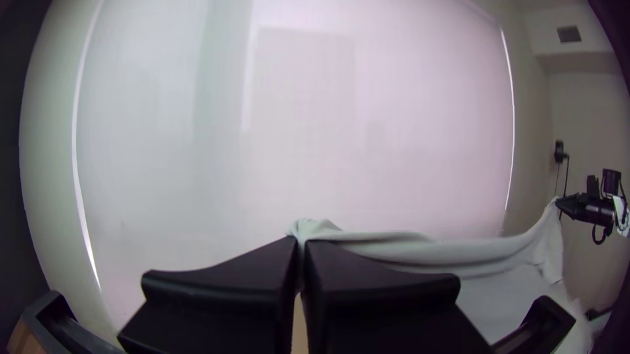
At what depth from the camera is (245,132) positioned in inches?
21.98

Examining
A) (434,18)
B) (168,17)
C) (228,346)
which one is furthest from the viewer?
(434,18)

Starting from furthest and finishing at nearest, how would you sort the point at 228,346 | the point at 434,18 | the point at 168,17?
the point at 434,18 → the point at 168,17 → the point at 228,346

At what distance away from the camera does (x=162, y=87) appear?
0.499m

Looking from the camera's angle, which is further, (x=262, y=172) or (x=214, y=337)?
(x=262, y=172)

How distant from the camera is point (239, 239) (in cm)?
59.7

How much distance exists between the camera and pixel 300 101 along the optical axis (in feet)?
1.865

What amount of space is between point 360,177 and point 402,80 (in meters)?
0.333

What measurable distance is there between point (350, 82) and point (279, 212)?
0.408 meters

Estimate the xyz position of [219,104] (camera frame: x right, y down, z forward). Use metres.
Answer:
(-0.209, -0.194, 0.536)

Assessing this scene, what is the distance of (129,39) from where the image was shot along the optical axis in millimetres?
445

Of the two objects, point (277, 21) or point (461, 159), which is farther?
point (461, 159)

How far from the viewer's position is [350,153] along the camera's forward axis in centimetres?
61.2

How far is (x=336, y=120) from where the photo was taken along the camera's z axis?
23.28 inches

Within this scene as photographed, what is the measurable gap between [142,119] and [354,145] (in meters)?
0.601

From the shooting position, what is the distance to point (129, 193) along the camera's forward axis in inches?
20.63

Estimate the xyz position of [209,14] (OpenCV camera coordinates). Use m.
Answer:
(-0.262, -0.472, 0.480)

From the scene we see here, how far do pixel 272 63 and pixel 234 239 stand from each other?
0.486m

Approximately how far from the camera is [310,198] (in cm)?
61.2

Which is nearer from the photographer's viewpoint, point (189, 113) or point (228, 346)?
point (228, 346)

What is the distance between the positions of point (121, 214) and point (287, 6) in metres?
0.792

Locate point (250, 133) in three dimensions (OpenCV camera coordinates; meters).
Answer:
(-0.128, -0.118, 0.561)

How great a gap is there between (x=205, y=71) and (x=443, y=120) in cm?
75.4
